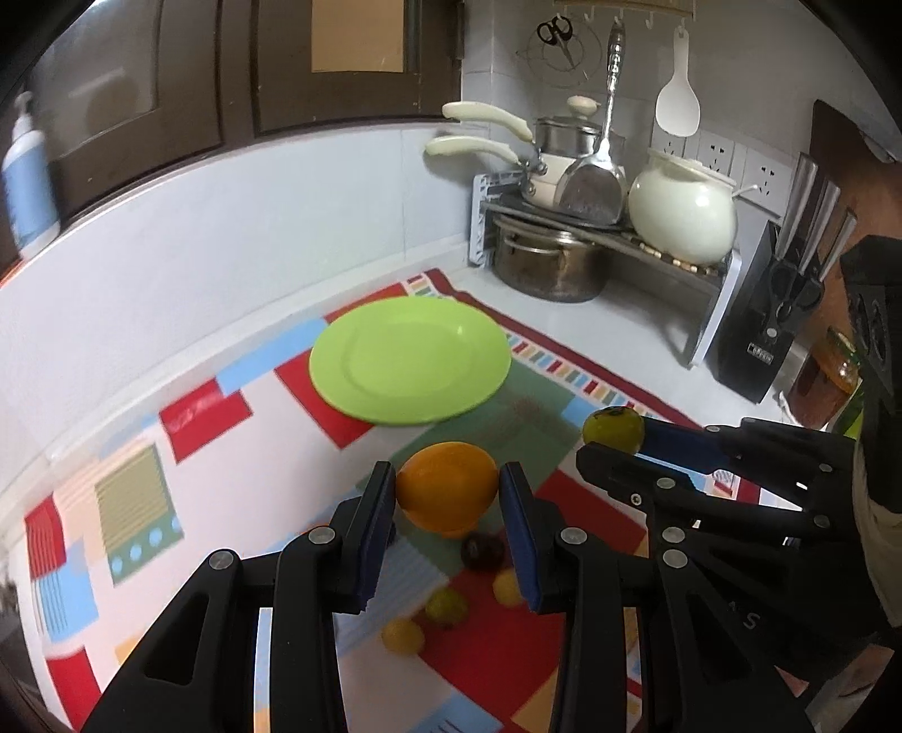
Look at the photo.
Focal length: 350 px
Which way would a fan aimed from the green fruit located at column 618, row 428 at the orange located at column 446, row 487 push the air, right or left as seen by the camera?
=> left
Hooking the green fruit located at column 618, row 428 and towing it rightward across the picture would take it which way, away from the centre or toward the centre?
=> away from the centre
